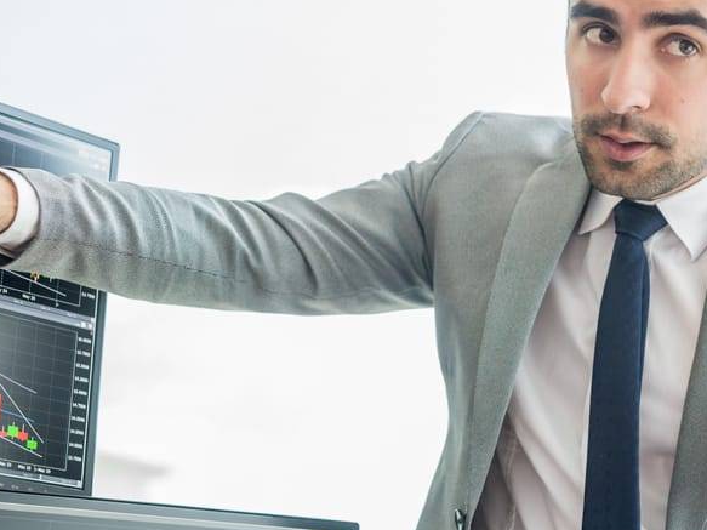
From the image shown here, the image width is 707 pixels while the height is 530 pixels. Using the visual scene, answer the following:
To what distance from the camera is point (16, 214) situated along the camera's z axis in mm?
1657

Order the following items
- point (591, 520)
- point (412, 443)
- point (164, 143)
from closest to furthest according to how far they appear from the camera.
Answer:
point (591, 520), point (412, 443), point (164, 143)

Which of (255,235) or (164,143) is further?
(164,143)

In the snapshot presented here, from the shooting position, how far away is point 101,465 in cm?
297

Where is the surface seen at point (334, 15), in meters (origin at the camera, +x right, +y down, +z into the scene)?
(-0.03, -0.45, 2.99)

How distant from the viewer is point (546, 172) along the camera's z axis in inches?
74.7

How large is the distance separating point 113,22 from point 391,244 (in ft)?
4.93

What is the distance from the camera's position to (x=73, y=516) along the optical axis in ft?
5.33

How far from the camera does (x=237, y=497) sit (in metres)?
2.84

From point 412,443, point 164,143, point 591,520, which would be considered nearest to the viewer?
point 591,520

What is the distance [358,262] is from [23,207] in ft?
1.40

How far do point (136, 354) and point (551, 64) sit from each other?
905mm

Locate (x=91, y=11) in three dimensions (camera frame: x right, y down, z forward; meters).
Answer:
(-0.52, -0.50, 3.32)

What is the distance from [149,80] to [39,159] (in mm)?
1382

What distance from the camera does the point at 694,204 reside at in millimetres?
1826

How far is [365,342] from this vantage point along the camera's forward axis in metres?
2.73

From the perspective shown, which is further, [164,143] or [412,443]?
[164,143]

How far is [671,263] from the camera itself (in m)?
1.82

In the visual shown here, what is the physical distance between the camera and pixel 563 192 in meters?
1.86

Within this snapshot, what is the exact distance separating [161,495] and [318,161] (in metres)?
0.65

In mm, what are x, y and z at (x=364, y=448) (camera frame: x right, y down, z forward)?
(18, 300, 2695)

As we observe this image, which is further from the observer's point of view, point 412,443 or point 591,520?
point 412,443

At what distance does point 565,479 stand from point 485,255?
282 millimetres
